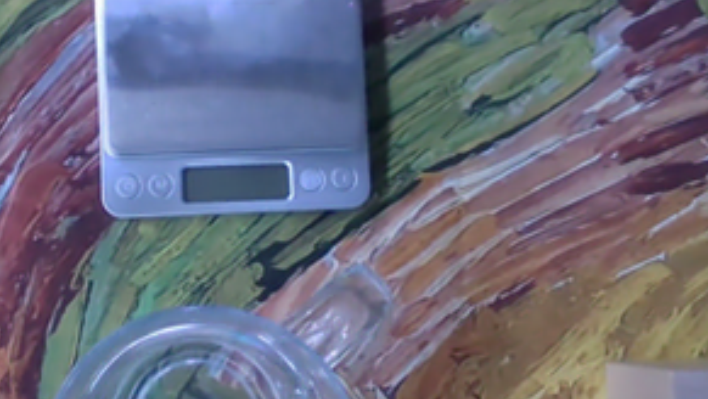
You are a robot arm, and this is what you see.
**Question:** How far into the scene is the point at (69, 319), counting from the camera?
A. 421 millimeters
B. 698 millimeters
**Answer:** A.

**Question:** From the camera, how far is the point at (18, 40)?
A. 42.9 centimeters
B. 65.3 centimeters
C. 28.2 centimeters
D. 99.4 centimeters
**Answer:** A.

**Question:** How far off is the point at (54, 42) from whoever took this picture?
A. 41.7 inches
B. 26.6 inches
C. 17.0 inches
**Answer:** C.

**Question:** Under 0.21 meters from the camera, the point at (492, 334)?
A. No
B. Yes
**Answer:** A.

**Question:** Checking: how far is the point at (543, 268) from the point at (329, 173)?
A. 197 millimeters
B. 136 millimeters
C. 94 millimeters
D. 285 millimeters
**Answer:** C.

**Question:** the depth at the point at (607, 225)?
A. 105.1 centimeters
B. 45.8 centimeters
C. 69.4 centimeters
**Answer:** B.

